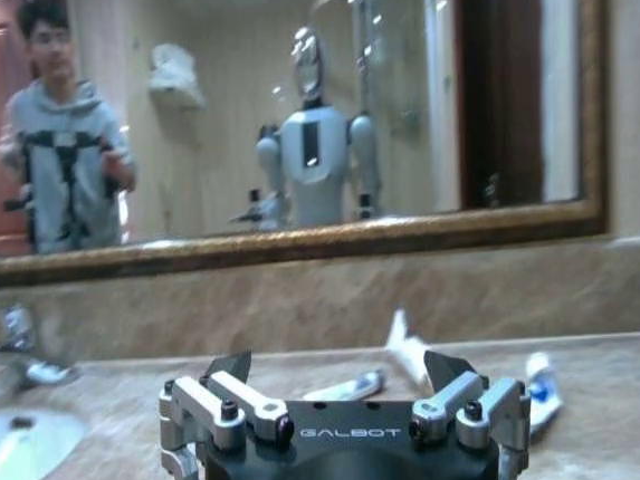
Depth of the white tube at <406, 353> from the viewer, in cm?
Maybe 54.9 cm.
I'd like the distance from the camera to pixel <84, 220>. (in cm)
Pixel <84, 220> sits about 154.4 cm away.
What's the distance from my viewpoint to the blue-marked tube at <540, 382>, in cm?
Depth: 47.5 cm.
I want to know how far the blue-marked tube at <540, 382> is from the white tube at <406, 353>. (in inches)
Close to 6.9 in.
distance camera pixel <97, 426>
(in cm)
Estimated at 51.3 cm.
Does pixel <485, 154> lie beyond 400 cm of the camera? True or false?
false
